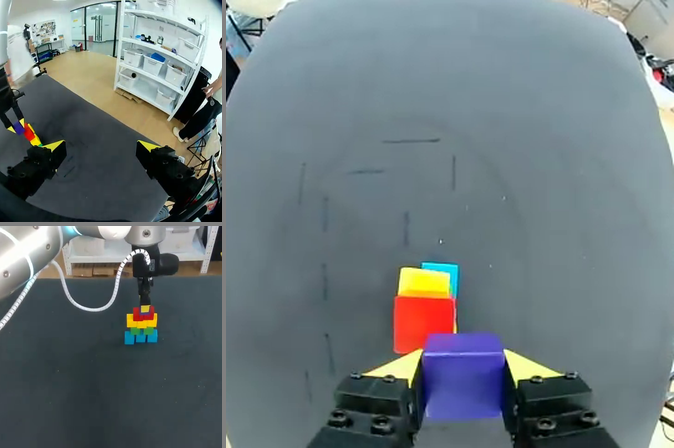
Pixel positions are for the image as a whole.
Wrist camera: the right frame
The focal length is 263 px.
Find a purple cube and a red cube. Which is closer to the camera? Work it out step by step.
Purple cube: at (464, 372), depth ~ 9.6 cm
Red cube: at (425, 324), depth ~ 12.6 cm
Depths: 9.6 < 12.6
Answer: purple cube
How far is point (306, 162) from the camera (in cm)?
23.3
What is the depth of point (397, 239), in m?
0.24
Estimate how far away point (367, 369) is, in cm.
23.2
